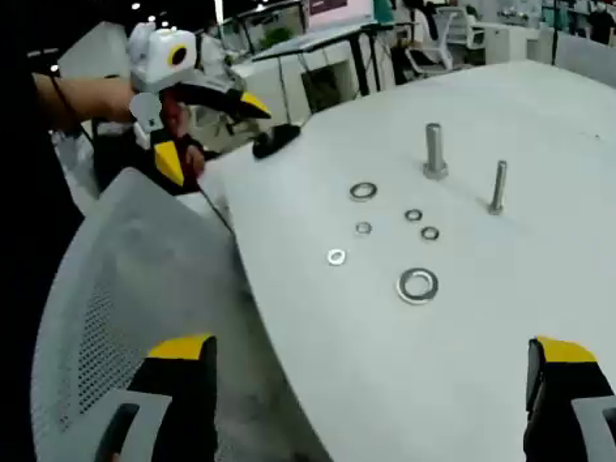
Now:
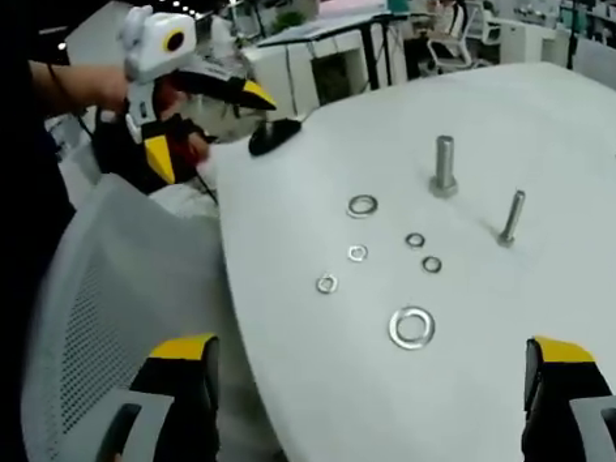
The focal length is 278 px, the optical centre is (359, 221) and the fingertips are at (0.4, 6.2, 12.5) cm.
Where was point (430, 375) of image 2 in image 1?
[432, 342]
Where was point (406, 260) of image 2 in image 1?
[406, 232]
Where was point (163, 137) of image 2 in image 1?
[172, 142]
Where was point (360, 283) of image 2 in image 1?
[366, 255]
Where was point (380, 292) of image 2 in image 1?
[385, 261]
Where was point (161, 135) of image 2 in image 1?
[169, 140]
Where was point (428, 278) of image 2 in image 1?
[428, 245]
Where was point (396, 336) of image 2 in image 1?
[403, 294]
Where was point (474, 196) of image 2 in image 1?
[464, 174]
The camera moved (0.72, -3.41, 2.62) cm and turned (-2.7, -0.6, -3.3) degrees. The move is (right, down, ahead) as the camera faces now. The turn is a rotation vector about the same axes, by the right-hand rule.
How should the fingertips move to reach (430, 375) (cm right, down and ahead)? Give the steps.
In image 1: (432, 342)
Lens distortion: too large to triangulate
Depth by eye: about 17.0 cm
Right of the camera: about 5.0 cm
Down from the camera: about 10.9 cm
From the fingertips = (right, down, depth) - fingertips = (5.0, 10.9, 17.0) - (0.4, 6.2, 12.5) = (4.6, 4.7, 4.5) cm
Would closing now pinch that exact spot? no
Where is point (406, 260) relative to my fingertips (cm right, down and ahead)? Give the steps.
In image 1: (406, 232)
Lens distortion: small
Without the rotation = (406, 232) rotated by (2.7, 0.6, 3.3) degrees = (409, 222)
Disparity in y = 222 - 260 = -38 px
Pixels from centre = 222 - 221 = 1 px
Depth = (focal length * move down - pixels from centre * move ahead) / disparity = (278 * (-3.41) - 1 * 2.62) / (-38) = (-947.98 - 2.62) / (-38) = -950.6 / (-38) = 25.0 cm
Right of the camera = (x - centre x) * depth / focal length = (406 - 359) * 25.0 / 278 = 4.2 cm
Down from the camera = (y - centre y) * depth / focal length = (260 - 221) * 25.0 / 278 = 3.5 cm
From the fingertips = (right, down, depth) - fingertips = (4.2, 3.5, 25.0) - (0.4, 6.2, 12.5) = (3.8, -2.7, 12.5) cm
Would closing now pinch that exact spot? no
